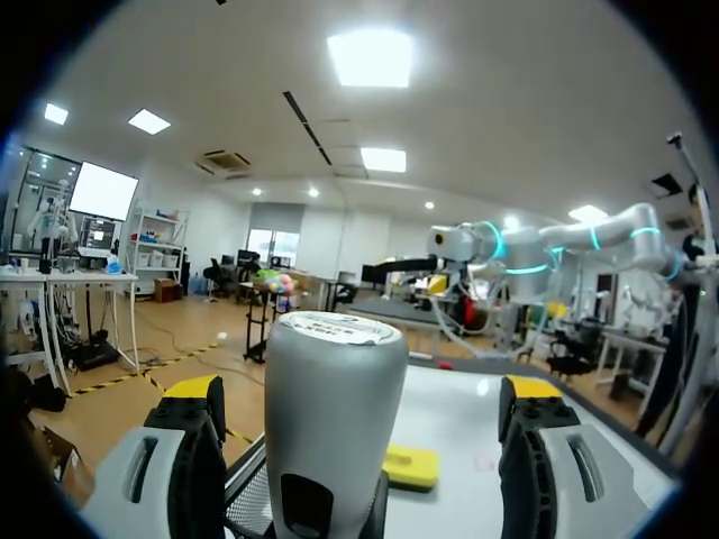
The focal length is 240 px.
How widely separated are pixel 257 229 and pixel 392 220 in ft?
9.966

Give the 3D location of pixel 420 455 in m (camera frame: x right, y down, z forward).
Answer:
(0.061, 0.197, 0.204)

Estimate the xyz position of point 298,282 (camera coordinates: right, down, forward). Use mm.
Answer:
(-744, 54, 2579)

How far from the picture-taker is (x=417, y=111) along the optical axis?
189.4 centimetres

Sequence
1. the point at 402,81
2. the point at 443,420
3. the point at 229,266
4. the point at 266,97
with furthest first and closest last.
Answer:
1. the point at 229,266
2. the point at 266,97
3. the point at 402,81
4. the point at 443,420

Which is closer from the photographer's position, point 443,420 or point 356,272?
point 443,420

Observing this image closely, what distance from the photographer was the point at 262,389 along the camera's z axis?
158.0 cm

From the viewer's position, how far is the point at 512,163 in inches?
91.73

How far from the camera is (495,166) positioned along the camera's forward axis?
2552mm

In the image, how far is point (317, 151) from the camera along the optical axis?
2.960 m

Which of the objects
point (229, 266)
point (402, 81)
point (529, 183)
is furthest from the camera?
point (229, 266)

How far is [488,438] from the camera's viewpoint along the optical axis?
26.7 centimetres

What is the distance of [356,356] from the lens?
59mm

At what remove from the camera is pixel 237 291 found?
14.912 feet

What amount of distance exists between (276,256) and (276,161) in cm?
217.0

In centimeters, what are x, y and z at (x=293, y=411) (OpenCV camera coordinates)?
(-2.0, 3.7, 5.7)

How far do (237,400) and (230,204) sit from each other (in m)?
4.876

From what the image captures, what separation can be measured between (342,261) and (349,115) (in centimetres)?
301.7

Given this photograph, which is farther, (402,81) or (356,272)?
(356,272)

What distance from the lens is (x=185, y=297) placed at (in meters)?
3.682

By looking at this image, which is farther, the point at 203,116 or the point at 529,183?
the point at 529,183

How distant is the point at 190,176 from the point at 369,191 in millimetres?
3653

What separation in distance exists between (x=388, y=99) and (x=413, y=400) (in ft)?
7.734
